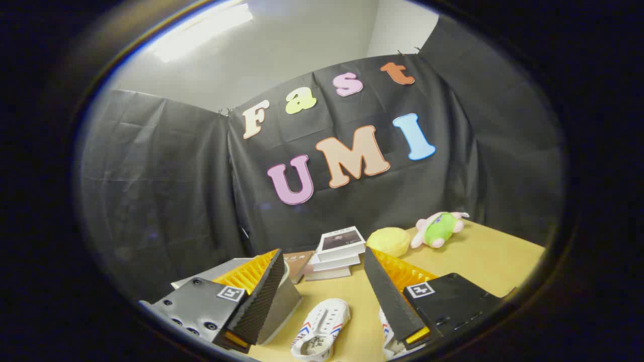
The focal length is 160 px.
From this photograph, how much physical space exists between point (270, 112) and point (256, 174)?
614 millimetres

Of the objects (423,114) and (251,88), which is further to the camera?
(251,88)

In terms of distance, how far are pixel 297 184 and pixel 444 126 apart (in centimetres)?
105.4

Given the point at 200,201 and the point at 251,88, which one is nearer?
the point at 200,201

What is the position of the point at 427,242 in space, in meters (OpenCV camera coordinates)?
(0.345, 0.212, 0.453)

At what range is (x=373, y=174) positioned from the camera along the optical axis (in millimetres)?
951

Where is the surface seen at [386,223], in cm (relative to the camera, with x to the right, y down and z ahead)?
(36.1, 24.8, 92.4)

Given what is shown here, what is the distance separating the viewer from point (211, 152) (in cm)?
111.5

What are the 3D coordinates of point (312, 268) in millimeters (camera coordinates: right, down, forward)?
(-48, 338, 534)

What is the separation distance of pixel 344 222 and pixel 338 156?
1.598ft

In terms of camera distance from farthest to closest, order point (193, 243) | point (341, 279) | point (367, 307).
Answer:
point (193, 243)
point (341, 279)
point (367, 307)

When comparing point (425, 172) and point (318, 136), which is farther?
point (318, 136)

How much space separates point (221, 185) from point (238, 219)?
0.343 metres

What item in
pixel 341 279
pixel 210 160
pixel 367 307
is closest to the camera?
pixel 367 307

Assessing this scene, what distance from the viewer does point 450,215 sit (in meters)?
0.447

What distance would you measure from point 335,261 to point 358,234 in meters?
0.162

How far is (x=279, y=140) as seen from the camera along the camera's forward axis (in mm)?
1177

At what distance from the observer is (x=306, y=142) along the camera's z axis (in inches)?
43.24

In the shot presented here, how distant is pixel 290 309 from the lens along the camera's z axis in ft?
0.967

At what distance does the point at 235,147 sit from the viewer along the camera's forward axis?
1271mm

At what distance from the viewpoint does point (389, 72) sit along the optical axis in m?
0.864

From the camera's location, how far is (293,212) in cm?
112.2

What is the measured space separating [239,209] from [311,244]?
0.646 m
